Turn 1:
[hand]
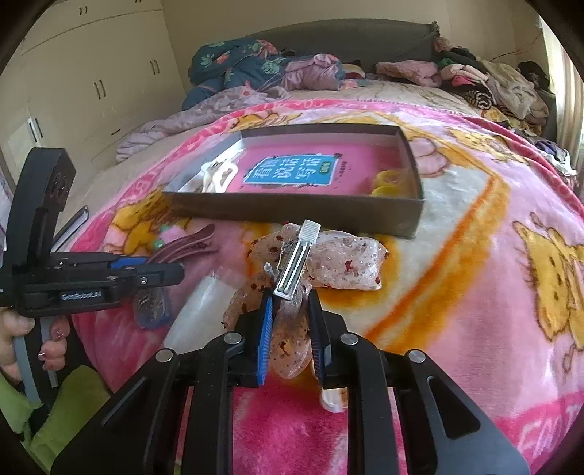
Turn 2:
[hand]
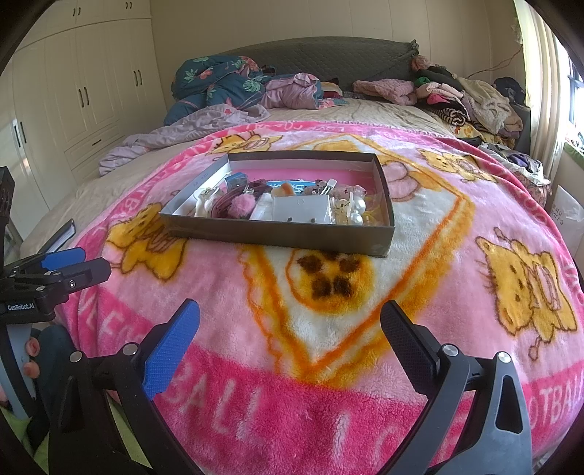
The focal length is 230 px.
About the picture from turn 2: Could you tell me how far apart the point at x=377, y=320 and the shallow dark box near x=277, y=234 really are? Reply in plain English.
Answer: I'd say 13.7 centimetres.
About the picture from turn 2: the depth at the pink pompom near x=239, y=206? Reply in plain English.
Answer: About 28.3 centimetres.
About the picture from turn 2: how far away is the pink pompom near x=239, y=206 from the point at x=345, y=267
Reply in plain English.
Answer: It's about 15.2 centimetres.
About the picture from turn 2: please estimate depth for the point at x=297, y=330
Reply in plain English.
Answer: It's about 19.0 centimetres away.
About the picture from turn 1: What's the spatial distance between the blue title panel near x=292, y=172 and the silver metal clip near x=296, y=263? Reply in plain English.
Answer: My estimate is 20.7 centimetres.
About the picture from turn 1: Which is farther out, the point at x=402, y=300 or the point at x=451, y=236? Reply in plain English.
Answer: It's the point at x=451, y=236.
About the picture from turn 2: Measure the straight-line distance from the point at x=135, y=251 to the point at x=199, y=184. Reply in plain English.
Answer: About 16.2 centimetres.
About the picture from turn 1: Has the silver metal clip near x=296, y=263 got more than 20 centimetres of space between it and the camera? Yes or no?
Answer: No
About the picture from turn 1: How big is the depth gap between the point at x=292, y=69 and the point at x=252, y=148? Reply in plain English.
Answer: 64.3 centimetres more distance.
